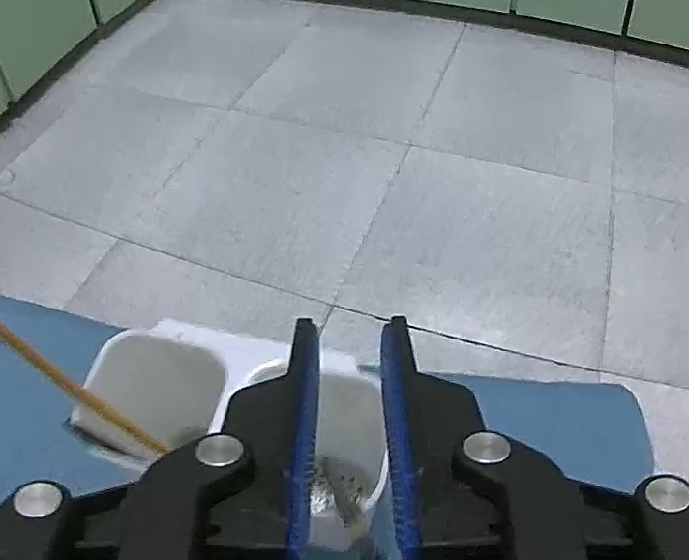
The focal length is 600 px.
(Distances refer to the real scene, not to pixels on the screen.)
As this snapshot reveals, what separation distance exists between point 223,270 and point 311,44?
0.888m

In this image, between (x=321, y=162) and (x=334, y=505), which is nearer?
(x=334, y=505)

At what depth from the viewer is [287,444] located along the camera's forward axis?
8.8 centimetres

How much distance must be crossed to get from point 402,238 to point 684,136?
0.847m

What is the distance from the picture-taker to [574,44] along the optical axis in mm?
1653

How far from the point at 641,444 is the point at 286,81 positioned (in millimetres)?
1414

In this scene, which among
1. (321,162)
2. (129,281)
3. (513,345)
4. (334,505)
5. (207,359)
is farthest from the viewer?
(321,162)

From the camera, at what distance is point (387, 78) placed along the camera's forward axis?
61.11 inches

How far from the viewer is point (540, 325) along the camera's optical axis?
1032mm

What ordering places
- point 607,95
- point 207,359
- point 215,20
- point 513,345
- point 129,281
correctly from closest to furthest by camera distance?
point 207,359, point 513,345, point 129,281, point 607,95, point 215,20

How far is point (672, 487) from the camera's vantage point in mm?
69

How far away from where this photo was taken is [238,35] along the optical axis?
1747 mm

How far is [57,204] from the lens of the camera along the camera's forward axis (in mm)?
1281

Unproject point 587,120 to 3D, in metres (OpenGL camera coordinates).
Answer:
(0.630, 0.395, -1.400)

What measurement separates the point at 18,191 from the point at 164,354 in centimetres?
126.4

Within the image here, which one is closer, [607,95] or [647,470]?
[647,470]

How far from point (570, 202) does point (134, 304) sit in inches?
36.56

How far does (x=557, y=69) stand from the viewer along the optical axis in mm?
1563

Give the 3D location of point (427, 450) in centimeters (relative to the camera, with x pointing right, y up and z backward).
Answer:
(1.2, -2.6, -8.7)

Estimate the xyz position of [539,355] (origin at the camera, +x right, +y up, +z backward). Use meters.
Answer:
(0.336, -0.139, -0.994)

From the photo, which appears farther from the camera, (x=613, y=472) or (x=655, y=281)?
(x=655, y=281)

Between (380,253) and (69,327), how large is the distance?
77.6 centimetres

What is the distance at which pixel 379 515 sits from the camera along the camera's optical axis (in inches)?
13.92
